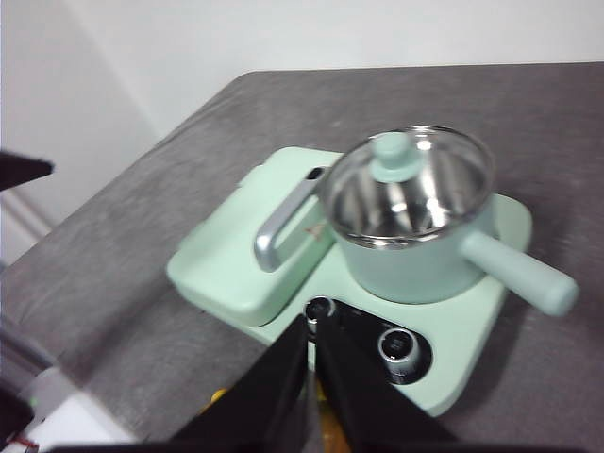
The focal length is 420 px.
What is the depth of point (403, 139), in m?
0.37
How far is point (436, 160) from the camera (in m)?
0.40
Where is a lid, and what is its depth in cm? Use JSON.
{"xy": [413, 181], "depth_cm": 38.5}
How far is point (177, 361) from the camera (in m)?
0.52
